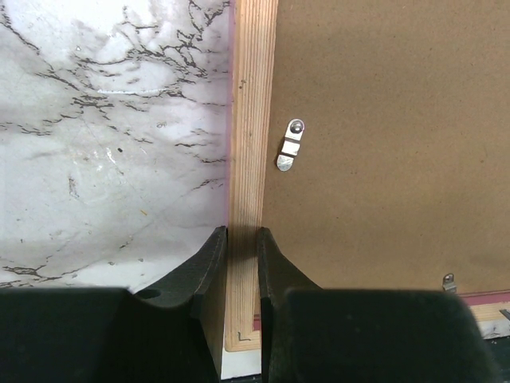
the pale plywood rail at (256, 15) approach depth from the jaw tips = 4 cm.
fingertips → the small metal clip at (289, 151) = 4 cm.
